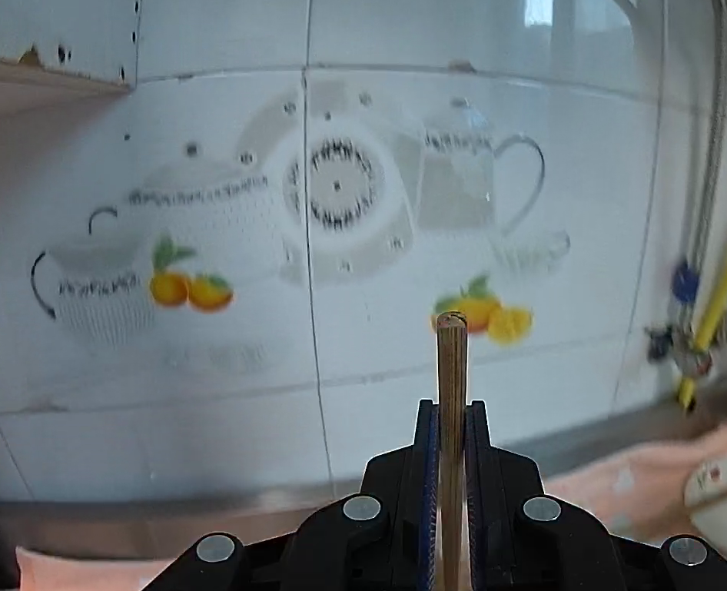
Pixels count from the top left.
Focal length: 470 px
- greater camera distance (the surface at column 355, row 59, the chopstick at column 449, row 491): surface at column 355, row 59
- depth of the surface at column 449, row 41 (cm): 31.4
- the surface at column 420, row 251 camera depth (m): 0.370
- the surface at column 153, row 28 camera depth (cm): 27.0
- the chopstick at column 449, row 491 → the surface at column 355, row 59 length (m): 0.291
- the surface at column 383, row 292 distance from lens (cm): 37.6
